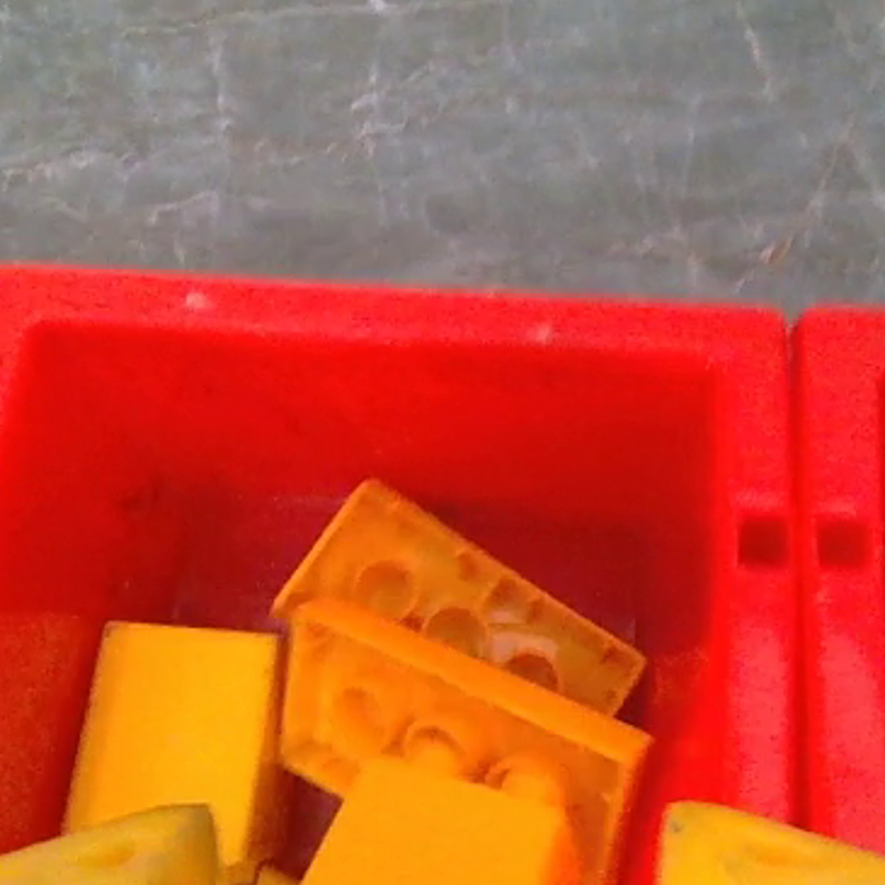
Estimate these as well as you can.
Q: Relative to the photo, should the long orange plastic brick located at (384, 556) be pushed down or up so it arrives at the yellow brick located at (183, 697)?
A: down
B: up
A: A
Q: Does the yellow brick located at (183, 697) have to move left or right to be centred horizontally in the picture?
A: right
B: left
A: A
Q: Getting the long orange plastic brick located at (384, 556) to the yellow brick located at (183, 697) means moving it which way on screen, right or left?
A: right
B: left
A: B
